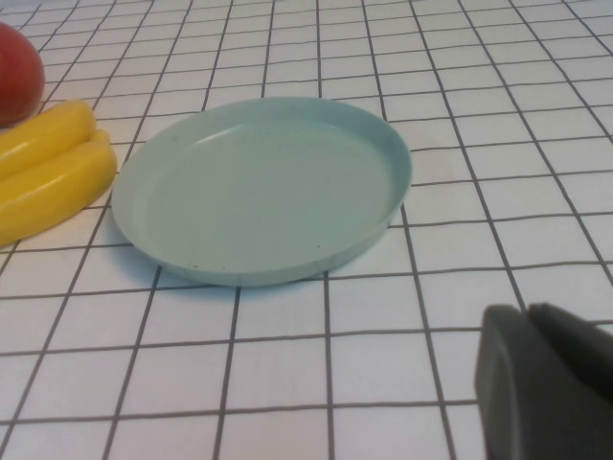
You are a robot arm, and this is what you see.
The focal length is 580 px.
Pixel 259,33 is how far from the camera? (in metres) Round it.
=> 0.61 metres
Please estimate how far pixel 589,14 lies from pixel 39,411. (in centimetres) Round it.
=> 57 centimetres
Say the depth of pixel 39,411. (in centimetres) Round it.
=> 27 centimetres
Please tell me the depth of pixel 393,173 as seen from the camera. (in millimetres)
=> 380 millimetres
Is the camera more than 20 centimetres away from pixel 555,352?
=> no
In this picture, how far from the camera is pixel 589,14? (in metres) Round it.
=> 0.56 metres
